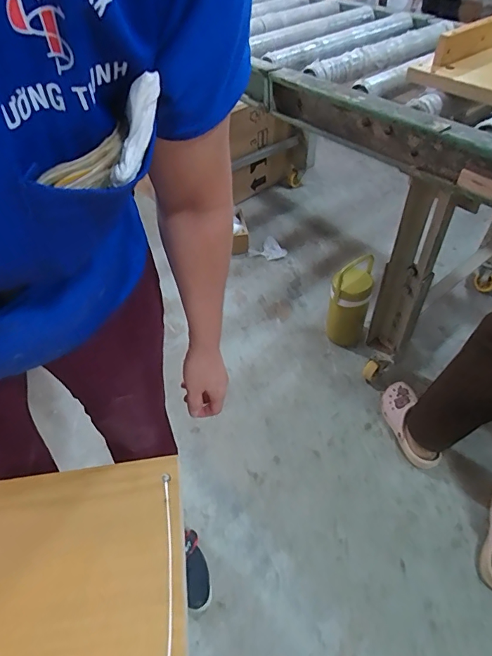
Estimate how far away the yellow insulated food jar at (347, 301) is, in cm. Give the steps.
Edge pixels: (364, 254), (344, 348)
Physical size ≈ 30.4 cm
Size in pixels = √((364 - 344)² + (348 - 254)²) = 96 px
Focal length ≈ 420 px
Depth = focal length · physical size / size in pixels = 420 · 30.4 / 96 = 133.0 cm
